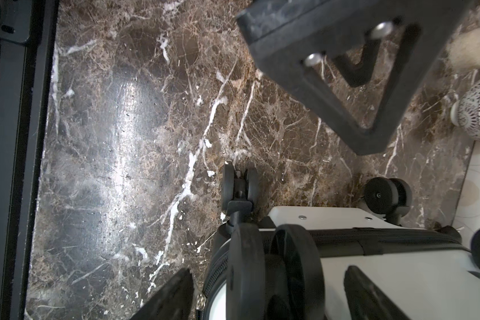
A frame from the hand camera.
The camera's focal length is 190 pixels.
[request] How far is the black zippers at 335,238 from my fingertips, in meters? Number only.
[reply] 0.111
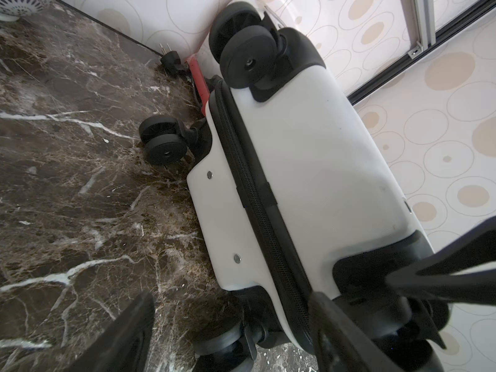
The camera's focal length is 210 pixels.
[request] How far is the black zippers at 257,199 from my fingertips, in meters? Number only.
[reply] 0.132
